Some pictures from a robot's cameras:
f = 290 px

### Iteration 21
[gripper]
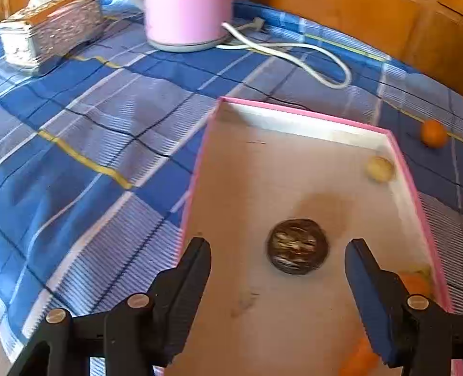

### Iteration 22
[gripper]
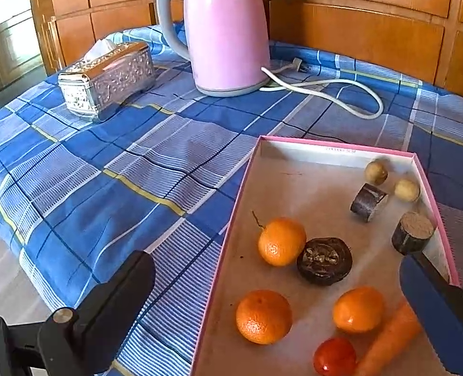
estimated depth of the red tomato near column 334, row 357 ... 0.155 m
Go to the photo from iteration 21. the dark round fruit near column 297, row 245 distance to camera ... 0.189 m
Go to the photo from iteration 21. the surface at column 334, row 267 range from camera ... 0.204 m
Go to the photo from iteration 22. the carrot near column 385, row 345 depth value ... 0.154 m
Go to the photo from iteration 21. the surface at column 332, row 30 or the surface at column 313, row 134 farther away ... The surface at column 332, row 30
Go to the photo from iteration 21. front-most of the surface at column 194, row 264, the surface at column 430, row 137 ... The surface at column 194, row 264
